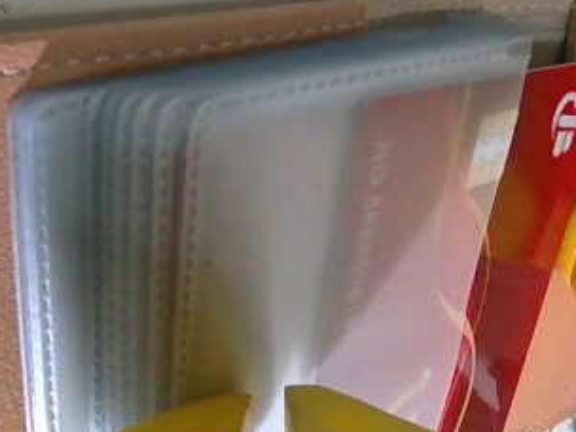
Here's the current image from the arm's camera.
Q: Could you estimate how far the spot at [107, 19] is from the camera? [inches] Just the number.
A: 2.9
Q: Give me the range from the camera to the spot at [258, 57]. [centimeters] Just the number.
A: 8.0
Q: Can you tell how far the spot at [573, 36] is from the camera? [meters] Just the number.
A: 0.117
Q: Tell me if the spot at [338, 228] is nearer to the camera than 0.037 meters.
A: No.
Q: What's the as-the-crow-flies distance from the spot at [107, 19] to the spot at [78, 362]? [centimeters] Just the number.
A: 3.8
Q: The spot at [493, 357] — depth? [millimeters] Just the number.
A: 133
